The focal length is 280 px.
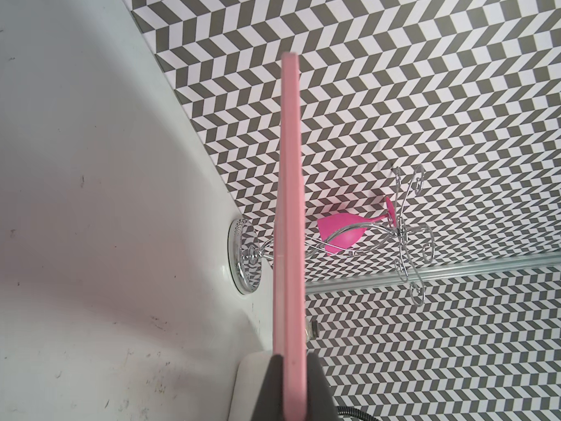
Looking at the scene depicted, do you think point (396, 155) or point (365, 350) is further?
point (365, 350)

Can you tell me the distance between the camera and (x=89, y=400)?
0.727ft

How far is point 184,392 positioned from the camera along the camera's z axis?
343mm

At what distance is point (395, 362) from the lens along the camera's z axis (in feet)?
2.675

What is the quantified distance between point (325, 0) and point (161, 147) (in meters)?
0.274

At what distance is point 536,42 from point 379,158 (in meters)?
0.245

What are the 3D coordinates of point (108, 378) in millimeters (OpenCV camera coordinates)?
(-157, 143, 242)

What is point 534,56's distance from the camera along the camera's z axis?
396mm

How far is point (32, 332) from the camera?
188mm

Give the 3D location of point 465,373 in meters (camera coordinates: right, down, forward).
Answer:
(0.499, 0.411, 0.762)

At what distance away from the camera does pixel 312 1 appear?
344mm

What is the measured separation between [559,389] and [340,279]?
0.575 metres

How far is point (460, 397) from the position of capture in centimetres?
73.8

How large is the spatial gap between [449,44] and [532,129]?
0.794ft

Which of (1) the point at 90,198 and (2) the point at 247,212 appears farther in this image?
(2) the point at 247,212

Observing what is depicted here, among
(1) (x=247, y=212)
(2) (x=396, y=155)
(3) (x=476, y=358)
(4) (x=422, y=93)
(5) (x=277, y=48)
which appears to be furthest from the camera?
(3) (x=476, y=358)

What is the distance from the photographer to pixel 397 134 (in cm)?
49.5

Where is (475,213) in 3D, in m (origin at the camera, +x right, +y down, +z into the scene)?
(0.458, 0.007, 0.672)

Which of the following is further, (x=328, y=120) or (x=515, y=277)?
(x=515, y=277)

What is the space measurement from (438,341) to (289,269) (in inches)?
36.61

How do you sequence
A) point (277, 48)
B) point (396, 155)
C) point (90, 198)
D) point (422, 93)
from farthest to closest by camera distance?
point (396, 155), point (422, 93), point (277, 48), point (90, 198)

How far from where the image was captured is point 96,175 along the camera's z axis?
26.6cm

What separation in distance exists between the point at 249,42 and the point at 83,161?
25.5 cm
